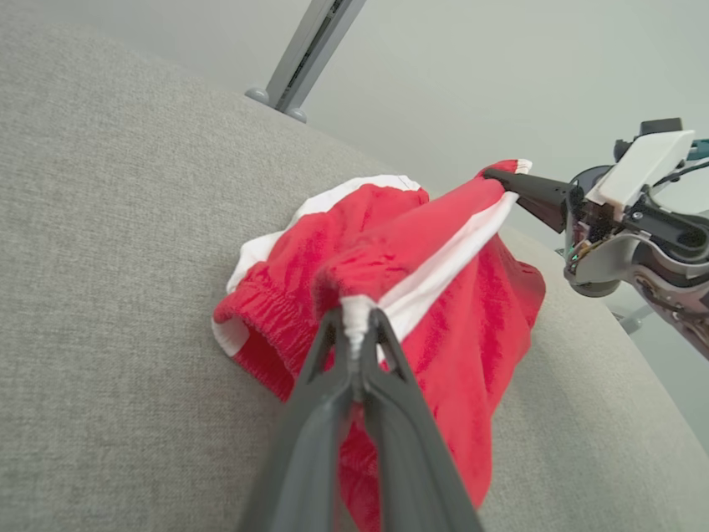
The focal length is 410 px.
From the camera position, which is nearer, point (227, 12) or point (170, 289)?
point (170, 289)

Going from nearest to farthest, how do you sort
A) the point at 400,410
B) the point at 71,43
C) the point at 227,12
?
the point at 400,410, the point at 71,43, the point at 227,12

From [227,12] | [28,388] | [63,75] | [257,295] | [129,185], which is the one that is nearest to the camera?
[28,388]

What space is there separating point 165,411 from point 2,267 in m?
0.074

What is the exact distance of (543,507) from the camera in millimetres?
230

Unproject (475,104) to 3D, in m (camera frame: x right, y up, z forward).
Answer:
(0.229, 0.306, 0.784)

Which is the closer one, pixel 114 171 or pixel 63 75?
pixel 114 171

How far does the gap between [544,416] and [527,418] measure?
0.090 ft

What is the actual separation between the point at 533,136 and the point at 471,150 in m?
0.146

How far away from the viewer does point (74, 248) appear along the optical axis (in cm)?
15.8

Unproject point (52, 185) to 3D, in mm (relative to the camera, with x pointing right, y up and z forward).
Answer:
(-125, 33, 170)

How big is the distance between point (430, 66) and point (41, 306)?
2.327 feet

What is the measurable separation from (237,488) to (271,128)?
0.272 meters

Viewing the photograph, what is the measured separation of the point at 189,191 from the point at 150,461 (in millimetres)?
136

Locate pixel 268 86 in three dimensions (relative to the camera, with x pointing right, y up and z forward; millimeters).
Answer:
(-137, 288, 674)

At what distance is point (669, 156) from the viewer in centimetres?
24.9

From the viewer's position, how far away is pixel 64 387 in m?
0.126

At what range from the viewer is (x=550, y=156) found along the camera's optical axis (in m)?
0.944

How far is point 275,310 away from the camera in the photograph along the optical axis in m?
0.154

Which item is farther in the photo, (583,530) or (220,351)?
(583,530)

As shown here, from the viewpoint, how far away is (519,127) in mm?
856

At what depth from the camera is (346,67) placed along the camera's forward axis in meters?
0.676

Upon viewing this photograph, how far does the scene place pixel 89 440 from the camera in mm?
122
